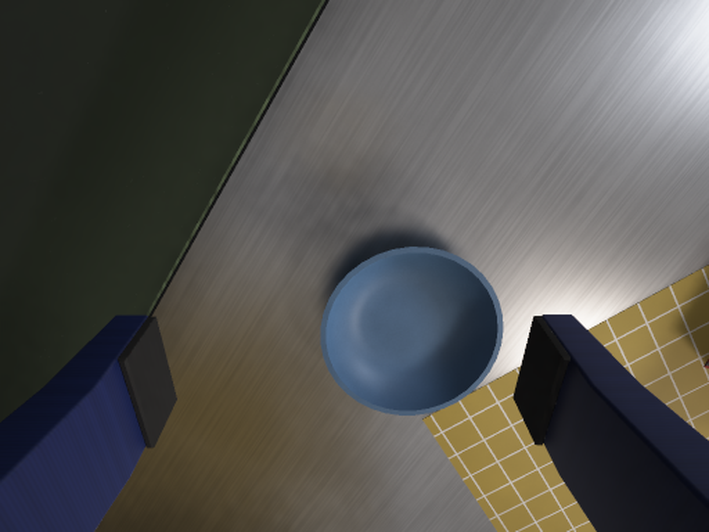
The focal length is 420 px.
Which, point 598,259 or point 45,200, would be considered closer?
point 598,259

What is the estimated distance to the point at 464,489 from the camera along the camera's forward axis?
0.915 feet

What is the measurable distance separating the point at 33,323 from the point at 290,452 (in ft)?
1.12

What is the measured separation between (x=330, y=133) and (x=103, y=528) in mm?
294

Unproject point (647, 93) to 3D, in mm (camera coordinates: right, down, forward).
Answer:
(149, -88, 214)

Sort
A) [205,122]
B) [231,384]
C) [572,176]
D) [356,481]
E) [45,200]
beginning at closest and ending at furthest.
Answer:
[572,176]
[231,384]
[356,481]
[45,200]
[205,122]

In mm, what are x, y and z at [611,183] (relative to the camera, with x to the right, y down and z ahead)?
(138, -44, 226)

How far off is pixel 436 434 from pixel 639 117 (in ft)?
0.70

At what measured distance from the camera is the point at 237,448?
0.867 ft

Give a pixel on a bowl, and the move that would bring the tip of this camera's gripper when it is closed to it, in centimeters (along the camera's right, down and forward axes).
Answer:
[411, 331], offset (3.5, 1.7, 14.8)

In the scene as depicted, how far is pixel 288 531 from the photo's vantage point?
0.28m

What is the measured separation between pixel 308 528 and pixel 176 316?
0.559ft

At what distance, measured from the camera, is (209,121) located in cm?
58.5

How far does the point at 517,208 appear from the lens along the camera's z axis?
0.23 m

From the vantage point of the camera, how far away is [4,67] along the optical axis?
22.3 cm

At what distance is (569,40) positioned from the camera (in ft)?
0.68

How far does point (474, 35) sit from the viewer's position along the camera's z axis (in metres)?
0.20

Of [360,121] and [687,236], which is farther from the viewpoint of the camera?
[687,236]
